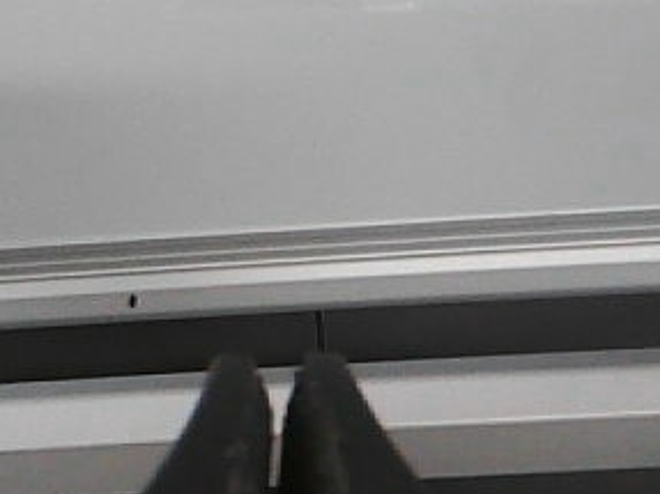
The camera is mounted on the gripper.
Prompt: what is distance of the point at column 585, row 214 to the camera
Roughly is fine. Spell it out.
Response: Twenty-four centimetres

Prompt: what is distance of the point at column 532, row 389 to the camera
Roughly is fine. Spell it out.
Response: Twenty-eight centimetres

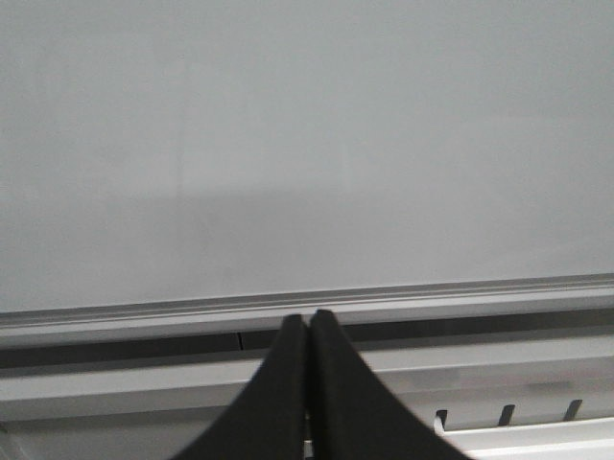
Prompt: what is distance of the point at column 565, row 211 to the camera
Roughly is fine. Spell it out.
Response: Twenty-four centimetres

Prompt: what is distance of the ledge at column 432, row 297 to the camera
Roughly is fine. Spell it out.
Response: Twenty-five centimetres

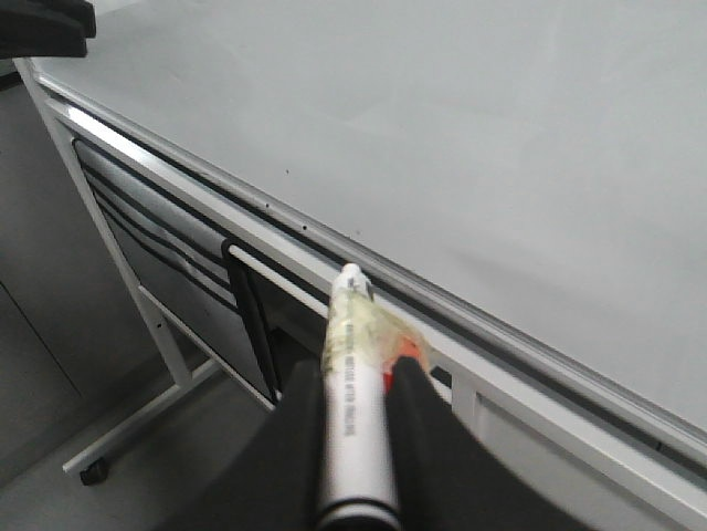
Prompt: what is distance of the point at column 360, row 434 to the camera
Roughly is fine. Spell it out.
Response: Nine centimetres

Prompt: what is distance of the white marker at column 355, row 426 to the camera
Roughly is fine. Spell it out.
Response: Nine centimetres

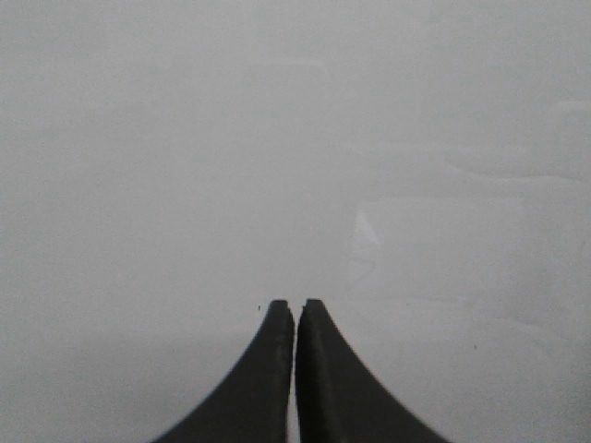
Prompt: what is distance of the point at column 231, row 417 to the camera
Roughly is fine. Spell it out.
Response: Seven centimetres

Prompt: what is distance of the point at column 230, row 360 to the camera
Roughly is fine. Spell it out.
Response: Twenty-three centimetres

